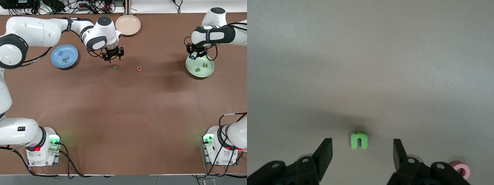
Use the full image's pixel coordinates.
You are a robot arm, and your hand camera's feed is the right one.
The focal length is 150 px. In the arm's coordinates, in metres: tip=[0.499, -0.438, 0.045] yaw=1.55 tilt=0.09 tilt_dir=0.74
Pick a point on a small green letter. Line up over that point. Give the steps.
Small green letter: pixel (359, 140)
Going straight down, the gripper lands at: (362, 134)
Gap right in the picture ≈ -0.004 m
Gap up in the picture ≈ -0.013 m
Picture right, in the arm's axes = (cos(yaw), sin(yaw)) = (cos(1.55), sin(1.55)) = (0.021, 1.000)
Picture up, in the arm's axes = (-sin(yaw), cos(yaw)) = (-1.000, 0.021)
Move = gap right · picture right + gap up · picture up = -0.004 · (0.021, 1.000) + (-0.013) · (-1.000, 0.021) = (0.013, -0.004) m
New position = tip + move = (0.499, -0.438) + (0.013, -0.004) = (0.512, -0.442) m
Distance to move = √(0.013² + (-0.004)²) = 0.014 m
Lined up before moving (within 0.02 m)? 0.014 < 0.02, so yes
